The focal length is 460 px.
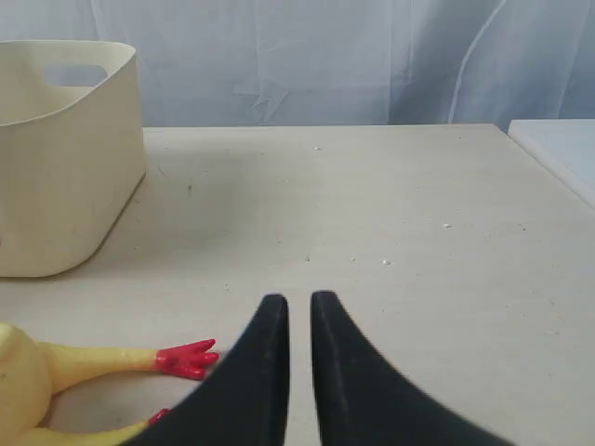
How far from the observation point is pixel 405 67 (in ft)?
2.479

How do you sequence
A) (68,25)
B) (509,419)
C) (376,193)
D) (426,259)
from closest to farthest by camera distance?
(509,419), (426,259), (376,193), (68,25)

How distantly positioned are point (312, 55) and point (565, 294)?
514mm

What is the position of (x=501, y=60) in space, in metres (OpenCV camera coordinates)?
(0.337, -0.235, 0.759)

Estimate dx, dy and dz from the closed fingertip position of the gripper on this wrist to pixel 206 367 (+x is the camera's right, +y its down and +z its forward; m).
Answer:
(-0.063, 0.079, 0.196)

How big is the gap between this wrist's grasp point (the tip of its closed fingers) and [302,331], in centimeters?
23.6

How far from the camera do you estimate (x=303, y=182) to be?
539 mm

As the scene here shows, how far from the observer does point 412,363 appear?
1.066 feet

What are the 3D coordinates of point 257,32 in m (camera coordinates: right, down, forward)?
(-0.060, -0.269, 0.722)

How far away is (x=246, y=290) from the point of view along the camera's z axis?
1.257ft

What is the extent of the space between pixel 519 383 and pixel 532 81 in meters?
0.618

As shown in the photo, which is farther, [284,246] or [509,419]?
[284,246]

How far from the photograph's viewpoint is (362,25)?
2.353 feet

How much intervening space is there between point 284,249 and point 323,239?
1.60 inches

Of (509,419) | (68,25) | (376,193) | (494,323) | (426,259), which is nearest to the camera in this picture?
(509,419)

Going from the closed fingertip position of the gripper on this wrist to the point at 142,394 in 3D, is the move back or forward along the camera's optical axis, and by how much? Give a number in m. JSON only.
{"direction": "forward", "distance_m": 0.180}

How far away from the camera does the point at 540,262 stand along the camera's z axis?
42.3cm

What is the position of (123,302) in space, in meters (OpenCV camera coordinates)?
(-0.139, 0.079, 0.369)

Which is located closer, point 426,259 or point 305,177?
point 426,259

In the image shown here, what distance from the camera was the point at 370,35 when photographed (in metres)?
0.726

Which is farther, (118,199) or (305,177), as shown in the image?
(305,177)

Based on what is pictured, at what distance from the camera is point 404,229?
462mm

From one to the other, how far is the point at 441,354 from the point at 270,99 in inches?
21.79

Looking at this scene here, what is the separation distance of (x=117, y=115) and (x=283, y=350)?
0.387 metres

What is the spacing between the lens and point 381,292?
0.386 m

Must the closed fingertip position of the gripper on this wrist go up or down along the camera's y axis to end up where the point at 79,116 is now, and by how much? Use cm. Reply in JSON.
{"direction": "up", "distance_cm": 10.2}

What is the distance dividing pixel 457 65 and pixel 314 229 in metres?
0.467
